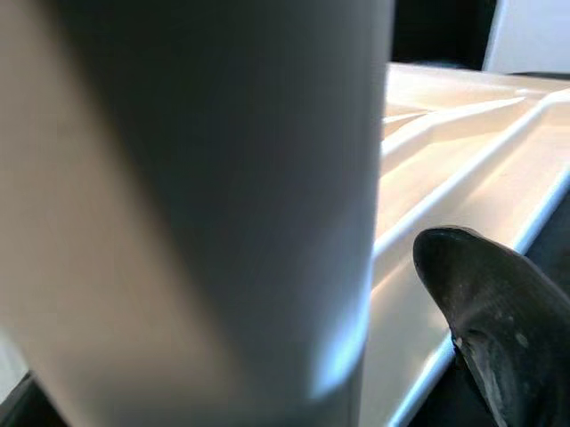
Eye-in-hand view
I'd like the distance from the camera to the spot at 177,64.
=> 4.5cm.
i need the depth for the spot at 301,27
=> 7.0cm.
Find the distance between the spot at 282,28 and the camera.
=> 6.1cm.
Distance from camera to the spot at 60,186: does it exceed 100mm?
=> No.
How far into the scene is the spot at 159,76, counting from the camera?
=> 4.5cm.
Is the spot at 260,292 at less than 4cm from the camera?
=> No.
